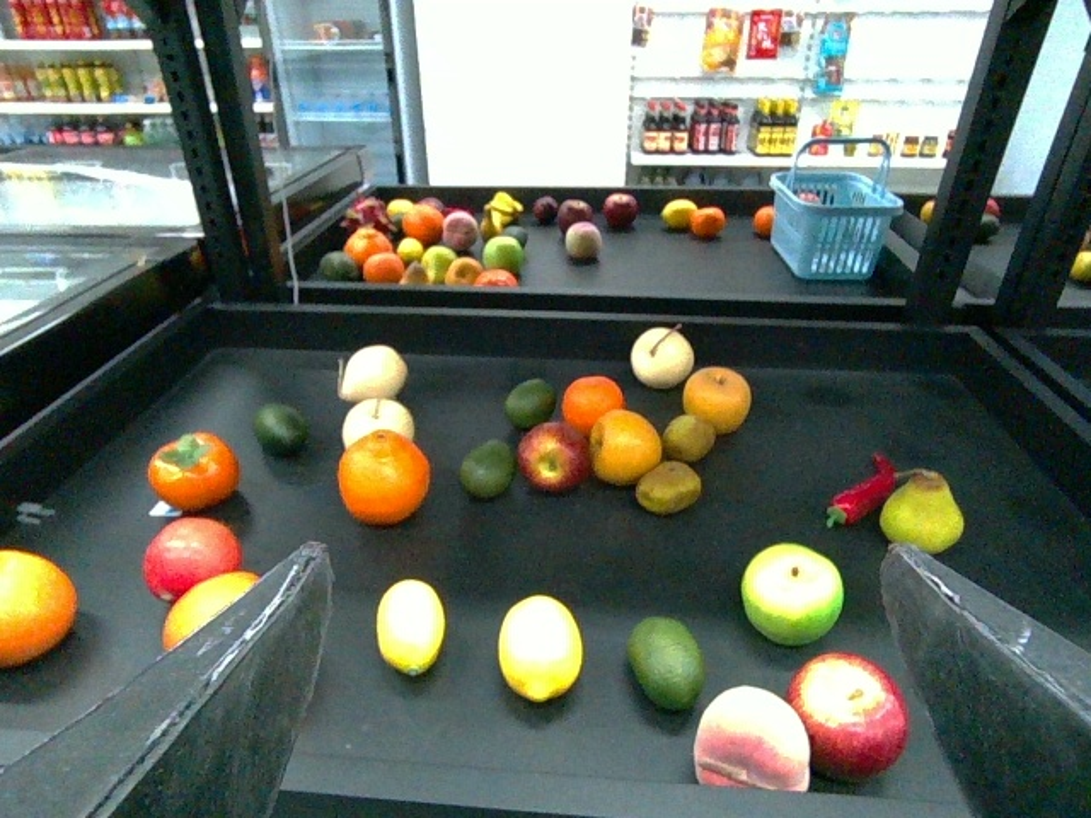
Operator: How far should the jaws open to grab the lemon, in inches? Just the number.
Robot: 2.7
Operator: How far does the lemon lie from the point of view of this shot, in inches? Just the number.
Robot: 20.7
